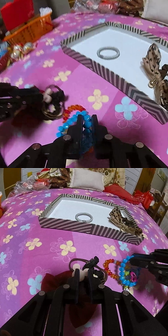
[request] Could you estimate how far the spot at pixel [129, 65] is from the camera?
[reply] Approx. 21.3 cm
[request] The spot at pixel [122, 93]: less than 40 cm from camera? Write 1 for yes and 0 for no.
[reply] 1
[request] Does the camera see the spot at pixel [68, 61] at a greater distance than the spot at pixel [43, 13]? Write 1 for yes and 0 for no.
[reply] 0
